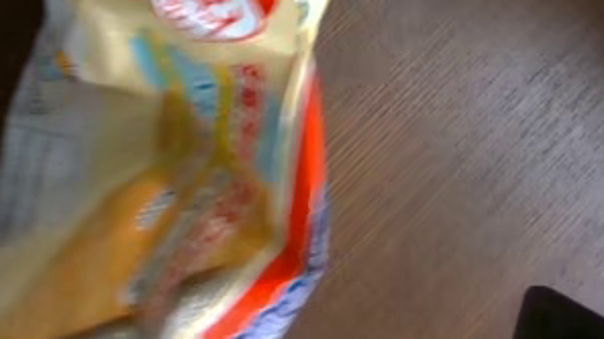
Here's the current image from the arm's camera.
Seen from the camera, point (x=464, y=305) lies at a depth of 0.288 m.
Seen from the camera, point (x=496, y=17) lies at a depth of 0.255 m.
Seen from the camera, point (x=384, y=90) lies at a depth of 0.247 m.
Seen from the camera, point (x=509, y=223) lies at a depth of 0.284 m.
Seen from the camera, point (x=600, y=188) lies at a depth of 0.296 m.
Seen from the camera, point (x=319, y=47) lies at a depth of 0.233 m.
